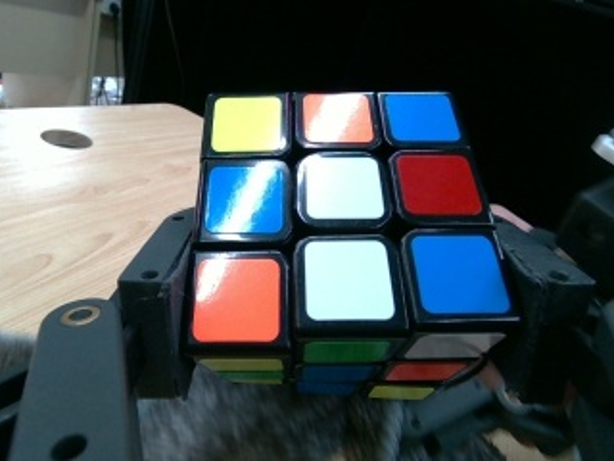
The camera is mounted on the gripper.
(1) If I'm looking through this camera, how far away is pixel [225, 352]?
Solution: 7.5 cm
(2) What distance separates the cube at [346, 225] from the camera?
Solution: 8.5 cm
(3) How do pixel [81, 323] and pixel [2, 312] compare, which is closer to the camera?
Solution: Pixel [81, 323]
(4) Compute the norm of the vector from pixel [348, 225] to pixel [401, 285].
Solution: 1.6 cm
(5) distance camera pixel [599, 396]
Solution: 6.7 cm
(6) What is the true 3D distance from the cube at [346, 225] to pixel [2, 312]?
Solution: 22.5 cm
